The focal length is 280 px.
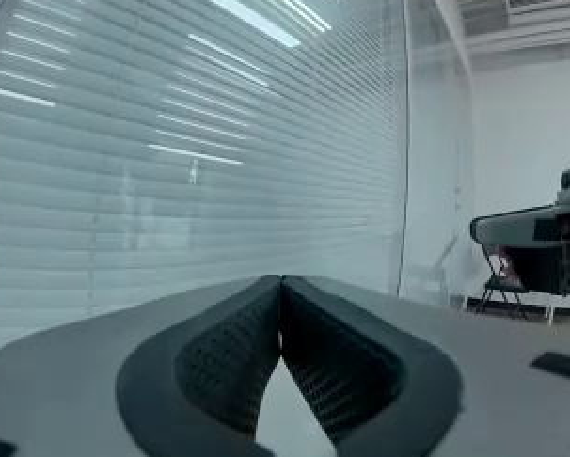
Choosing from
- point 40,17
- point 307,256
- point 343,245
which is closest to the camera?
point 40,17

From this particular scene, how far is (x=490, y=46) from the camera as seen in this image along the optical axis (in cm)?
227.1

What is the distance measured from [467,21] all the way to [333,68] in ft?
10.954

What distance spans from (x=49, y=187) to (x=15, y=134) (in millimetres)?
67

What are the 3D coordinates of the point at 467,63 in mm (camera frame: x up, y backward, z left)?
(1608, -2328, -1971)

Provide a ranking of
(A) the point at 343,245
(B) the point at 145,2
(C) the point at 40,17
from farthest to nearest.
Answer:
(A) the point at 343,245 → (B) the point at 145,2 → (C) the point at 40,17

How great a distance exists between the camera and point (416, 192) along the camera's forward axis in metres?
1.083

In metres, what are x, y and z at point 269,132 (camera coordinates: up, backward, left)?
(0.166, -0.474, 0.026)

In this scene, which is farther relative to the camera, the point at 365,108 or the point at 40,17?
the point at 365,108

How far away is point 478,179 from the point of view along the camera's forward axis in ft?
8.924

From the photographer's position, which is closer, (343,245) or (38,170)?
(38,170)

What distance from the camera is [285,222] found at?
543 mm

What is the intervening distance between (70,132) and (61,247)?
12.9 centimetres

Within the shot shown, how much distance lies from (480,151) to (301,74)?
3.073 metres

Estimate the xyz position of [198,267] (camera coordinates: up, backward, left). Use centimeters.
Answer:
(-6.1, -42.0, 12.6)

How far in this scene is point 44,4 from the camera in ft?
0.605

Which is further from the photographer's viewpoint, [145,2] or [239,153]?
[239,153]

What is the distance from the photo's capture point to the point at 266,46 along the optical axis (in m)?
0.428

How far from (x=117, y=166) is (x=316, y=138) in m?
0.402

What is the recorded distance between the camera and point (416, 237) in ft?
3.738

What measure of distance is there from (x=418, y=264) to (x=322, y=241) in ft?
2.454

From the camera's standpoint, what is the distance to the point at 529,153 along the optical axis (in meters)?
2.439

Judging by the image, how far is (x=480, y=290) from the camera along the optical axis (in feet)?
9.357
